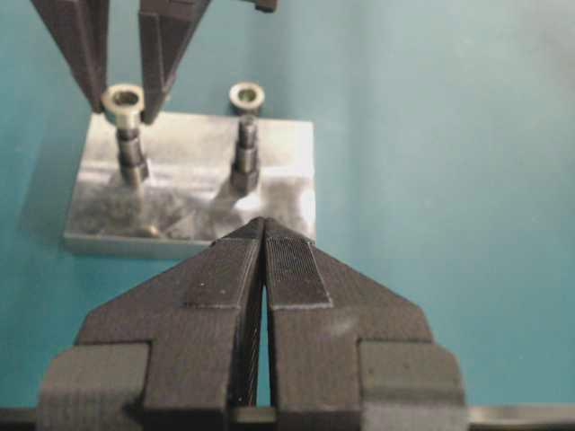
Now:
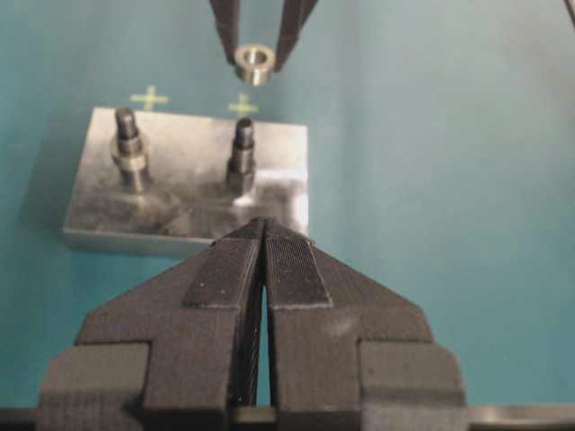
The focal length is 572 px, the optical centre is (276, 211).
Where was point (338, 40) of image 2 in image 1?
[342, 34]
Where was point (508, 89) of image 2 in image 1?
[517, 80]
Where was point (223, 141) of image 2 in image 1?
[226, 140]
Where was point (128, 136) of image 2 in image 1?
[129, 137]
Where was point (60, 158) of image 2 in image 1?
[60, 161]
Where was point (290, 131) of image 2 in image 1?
[295, 128]
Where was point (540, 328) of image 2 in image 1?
[557, 326]
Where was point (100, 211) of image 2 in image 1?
[101, 214]
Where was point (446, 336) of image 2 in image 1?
[460, 336]
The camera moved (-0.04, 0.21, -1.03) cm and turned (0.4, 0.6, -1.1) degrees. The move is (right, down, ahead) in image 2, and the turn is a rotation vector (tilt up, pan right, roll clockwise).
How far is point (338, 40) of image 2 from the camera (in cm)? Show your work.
Same point in image 1: (342, 34)
Lens distortion: small
Corrected for the turn = (342, 34) rotated by (-0.4, -0.6, 1.1) degrees = (339, 40)
Disparity in x = 339 - 338 = 1 px, too small to triangulate
Estimated depth ≈ 49.4 cm
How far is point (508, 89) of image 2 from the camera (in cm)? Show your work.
Same point in image 1: (517, 80)
Lens distortion: small
Corrected for the turn = (517, 80) rotated by (-0.4, -0.6, 1.1) degrees = (512, 89)
Disparity in x = 512 - 508 = 4 px, too small to triangulate
Estimated depth ≈ 48.4 cm
